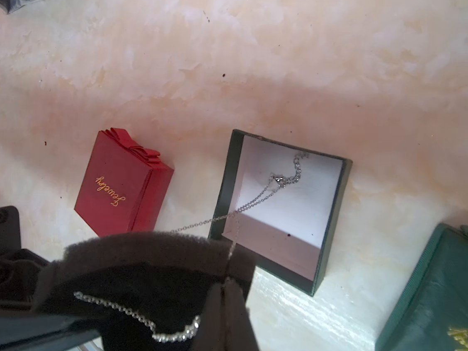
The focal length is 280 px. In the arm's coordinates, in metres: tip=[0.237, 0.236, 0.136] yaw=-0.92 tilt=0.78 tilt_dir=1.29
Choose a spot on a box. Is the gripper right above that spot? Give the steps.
Box: pixel (222, 198)
Spot straight below the gripper: (309, 239)
Error right in the picture: about -0.057 m
Error up in the picture: about 0.026 m
Picture right, in the arm's axes = (cos(yaw), sin(yaw)) = (cos(-0.92), sin(-0.92)) = (0.606, -0.796)
Picture up, in the arm's axes = (-sin(yaw), cos(yaw)) = (0.796, 0.606)
Move = error right * picture right + error up * picture up = -0.057 * (0.606, -0.796) + 0.026 * (0.796, 0.606) = (-0.014, 0.061) m
Target = tip + move = (0.237, 0.236) + (-0.014, 0.061) = (0.223, 0.297) m
Distance to move = sqrt((-0.014)^2 + 0.061^2) = 0.063 m
Lined up (within 0.02 m)? 0.063 >= 0.02, so no
